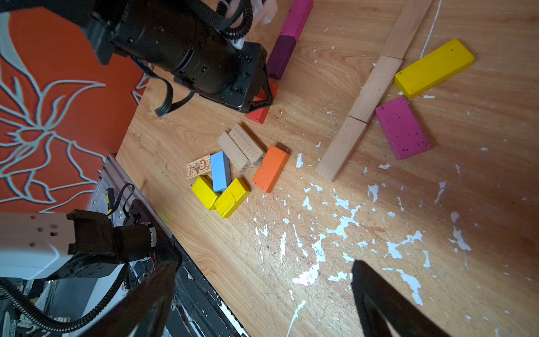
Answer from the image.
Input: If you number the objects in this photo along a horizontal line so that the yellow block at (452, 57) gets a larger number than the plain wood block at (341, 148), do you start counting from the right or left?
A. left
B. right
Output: A. left
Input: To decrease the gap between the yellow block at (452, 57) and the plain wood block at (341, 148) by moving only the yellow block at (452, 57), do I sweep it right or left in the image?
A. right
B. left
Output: B. left
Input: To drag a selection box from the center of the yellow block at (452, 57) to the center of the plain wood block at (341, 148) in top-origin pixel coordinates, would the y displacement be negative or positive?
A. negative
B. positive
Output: B. positive
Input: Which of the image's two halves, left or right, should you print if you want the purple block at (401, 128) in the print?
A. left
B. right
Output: B. right
